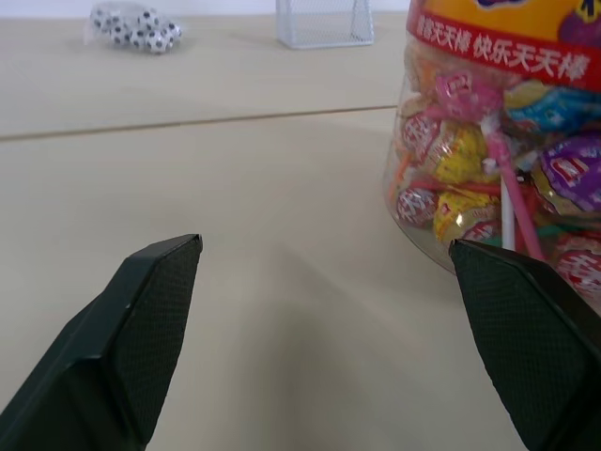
i need the depth for the jar at pixel column 488, row 161
Answer:
It's 12.1 cm away.
i need the depth for the surface at column 552, row 263
Answer:
It's 12.1 cm away.
i need the depth for the surface at column 306, row 304
Answer:
It's 13.3 cm away.
